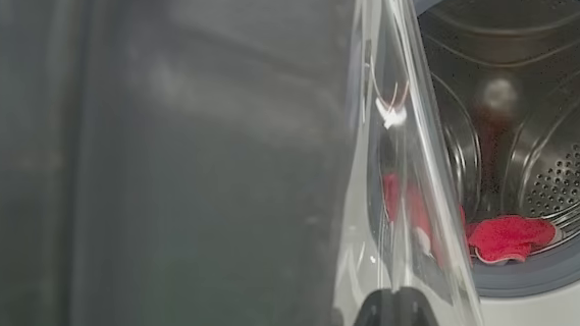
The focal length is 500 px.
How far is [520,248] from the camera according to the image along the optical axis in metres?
0.534

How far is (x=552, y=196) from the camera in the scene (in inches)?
19.81

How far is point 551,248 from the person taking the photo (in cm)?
49.9

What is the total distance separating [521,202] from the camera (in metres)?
0.530

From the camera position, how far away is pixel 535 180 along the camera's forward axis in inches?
20.39

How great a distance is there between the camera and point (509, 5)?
0.481 meters
